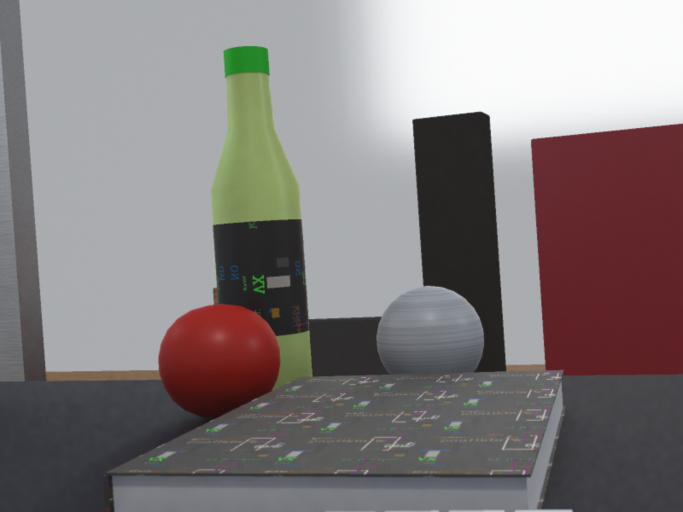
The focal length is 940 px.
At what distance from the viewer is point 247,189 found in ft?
1.980

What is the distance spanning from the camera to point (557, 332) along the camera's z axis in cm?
236.4

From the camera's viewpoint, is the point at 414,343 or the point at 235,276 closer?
the point at 414,343

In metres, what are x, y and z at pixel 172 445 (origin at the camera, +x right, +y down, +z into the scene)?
(-0.068, 0.076, 0.377)

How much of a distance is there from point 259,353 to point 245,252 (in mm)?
96

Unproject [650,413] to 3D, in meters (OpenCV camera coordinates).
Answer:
(0.158, 0.080, 0.478)

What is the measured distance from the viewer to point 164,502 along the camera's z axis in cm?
33.2

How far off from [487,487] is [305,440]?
0.299ft

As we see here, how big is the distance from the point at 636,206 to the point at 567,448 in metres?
1.980

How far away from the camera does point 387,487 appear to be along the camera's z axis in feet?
1.014

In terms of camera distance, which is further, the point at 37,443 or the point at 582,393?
the point at 582,393

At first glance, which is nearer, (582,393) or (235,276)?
(582,393)

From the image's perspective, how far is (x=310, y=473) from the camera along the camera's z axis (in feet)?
1.033

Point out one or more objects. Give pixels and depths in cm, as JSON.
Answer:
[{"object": "bottle", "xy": [259, 215], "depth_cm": 60.4}, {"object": "ball", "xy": [429, 334], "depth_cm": 55.2}, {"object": "book", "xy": [360, 448], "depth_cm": 34.7}]

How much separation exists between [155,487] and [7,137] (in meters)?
1.782

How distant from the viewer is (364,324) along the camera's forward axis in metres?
2.435

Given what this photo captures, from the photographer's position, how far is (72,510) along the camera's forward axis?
36.6 centimetres

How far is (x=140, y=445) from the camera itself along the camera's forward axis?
0.485 meters
